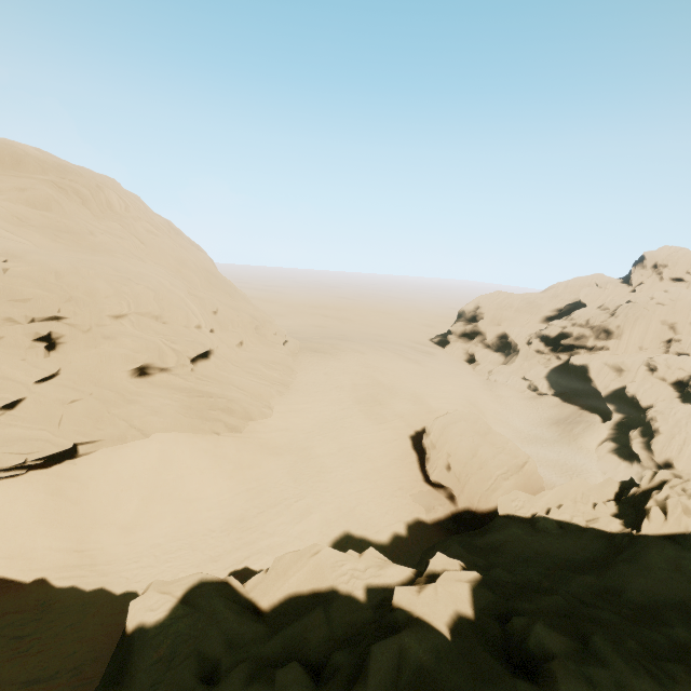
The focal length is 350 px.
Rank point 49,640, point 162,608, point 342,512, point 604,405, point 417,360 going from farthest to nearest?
point 417,360 > point 604,405 > point 342,512 > point 49,640 > point 162,608

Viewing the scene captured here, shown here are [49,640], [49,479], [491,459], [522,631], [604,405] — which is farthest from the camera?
[604,405]

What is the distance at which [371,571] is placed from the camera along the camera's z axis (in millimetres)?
7797

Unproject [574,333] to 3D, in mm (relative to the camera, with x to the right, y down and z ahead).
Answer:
(38059, -2060, 57312)

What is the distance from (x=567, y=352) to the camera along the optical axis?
58.2 meters

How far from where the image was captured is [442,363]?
64625mm

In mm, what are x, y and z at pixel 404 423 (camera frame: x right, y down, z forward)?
(5966, 7937, 35031)

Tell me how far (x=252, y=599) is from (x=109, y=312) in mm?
21580

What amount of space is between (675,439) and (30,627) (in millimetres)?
47265

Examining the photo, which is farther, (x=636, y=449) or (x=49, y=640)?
(x=636, y=449)

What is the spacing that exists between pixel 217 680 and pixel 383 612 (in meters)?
3.22

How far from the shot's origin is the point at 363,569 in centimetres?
782

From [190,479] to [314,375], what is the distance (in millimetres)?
19201

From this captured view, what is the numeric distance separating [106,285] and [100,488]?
41.7 ft

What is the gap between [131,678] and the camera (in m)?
6.14

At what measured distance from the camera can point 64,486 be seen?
18547mm

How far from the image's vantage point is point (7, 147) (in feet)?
81.5

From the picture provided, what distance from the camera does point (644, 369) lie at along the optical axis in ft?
145

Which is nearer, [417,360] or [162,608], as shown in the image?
[162,608]

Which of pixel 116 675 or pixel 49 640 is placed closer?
pixel 116 675

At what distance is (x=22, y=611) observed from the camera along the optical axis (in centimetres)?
1448

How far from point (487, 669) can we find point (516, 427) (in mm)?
43086

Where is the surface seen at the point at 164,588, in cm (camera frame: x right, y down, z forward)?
(-404, 544, 773)
